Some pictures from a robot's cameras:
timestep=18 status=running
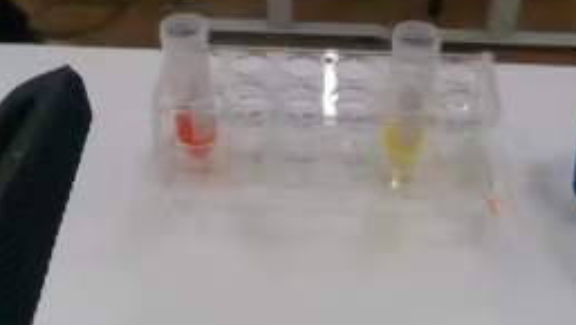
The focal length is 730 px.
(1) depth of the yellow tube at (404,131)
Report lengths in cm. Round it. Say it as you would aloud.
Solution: Forty-nine centimetres
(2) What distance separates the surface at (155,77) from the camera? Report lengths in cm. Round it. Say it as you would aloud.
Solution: Sixty-four centimetres
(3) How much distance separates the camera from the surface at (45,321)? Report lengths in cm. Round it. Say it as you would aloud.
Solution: Forty-five centimetres
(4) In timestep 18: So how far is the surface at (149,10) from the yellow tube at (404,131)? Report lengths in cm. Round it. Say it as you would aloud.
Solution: One hundred seventy-eight centimetres
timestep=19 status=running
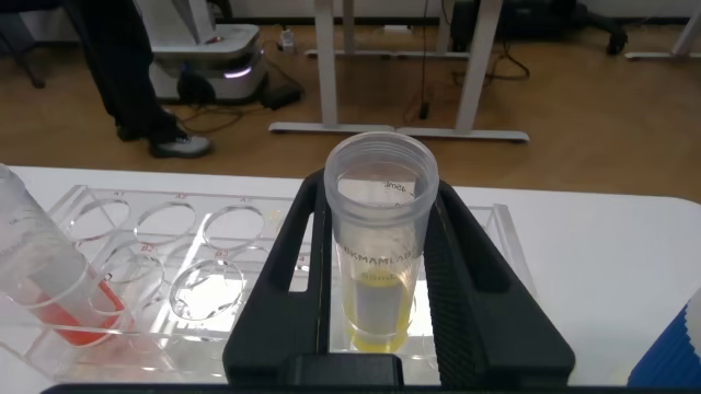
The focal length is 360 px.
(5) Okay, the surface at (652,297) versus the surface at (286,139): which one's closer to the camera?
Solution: The surface at (652,297)
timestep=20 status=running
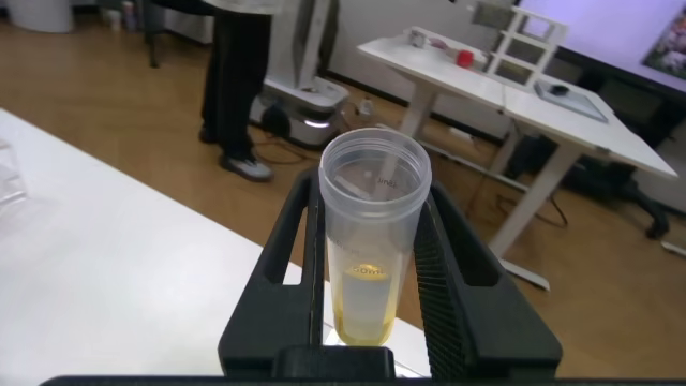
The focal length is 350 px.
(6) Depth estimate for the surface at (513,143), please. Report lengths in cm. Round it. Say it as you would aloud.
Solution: Two hundred twenty-seven centimetres
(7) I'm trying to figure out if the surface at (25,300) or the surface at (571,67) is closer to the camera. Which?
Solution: The surface at (25,300)
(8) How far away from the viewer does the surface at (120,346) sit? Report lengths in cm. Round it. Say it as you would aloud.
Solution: Twenty-nine centimetres
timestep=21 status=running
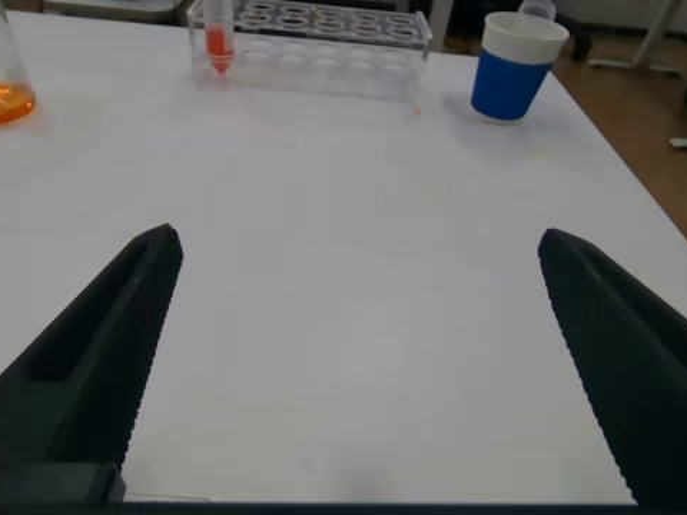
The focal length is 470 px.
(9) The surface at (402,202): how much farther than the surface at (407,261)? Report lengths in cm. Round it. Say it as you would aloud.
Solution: Five centimetres
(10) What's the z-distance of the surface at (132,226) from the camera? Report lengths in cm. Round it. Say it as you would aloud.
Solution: Thirty-three centimetres
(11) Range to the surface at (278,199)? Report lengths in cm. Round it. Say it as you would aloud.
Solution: Thirty-seven centimetres
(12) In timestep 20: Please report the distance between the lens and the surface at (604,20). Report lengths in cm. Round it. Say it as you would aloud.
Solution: Two hundred eight centimetres
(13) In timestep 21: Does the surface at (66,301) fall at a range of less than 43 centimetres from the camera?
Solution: Yes
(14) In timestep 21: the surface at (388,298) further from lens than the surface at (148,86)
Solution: No
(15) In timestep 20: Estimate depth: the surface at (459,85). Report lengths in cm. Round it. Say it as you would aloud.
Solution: One hundred thirty-one centimetres
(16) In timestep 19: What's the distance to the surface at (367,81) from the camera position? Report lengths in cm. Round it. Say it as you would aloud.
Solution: Two hundred seven centimetres
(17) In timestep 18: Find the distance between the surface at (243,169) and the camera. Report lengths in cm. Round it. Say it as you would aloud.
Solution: Fifty-four centimetres
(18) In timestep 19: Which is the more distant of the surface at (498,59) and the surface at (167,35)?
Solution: The surface at (498,59)
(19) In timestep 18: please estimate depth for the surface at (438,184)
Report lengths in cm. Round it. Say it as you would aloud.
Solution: Fifty-two centimetres
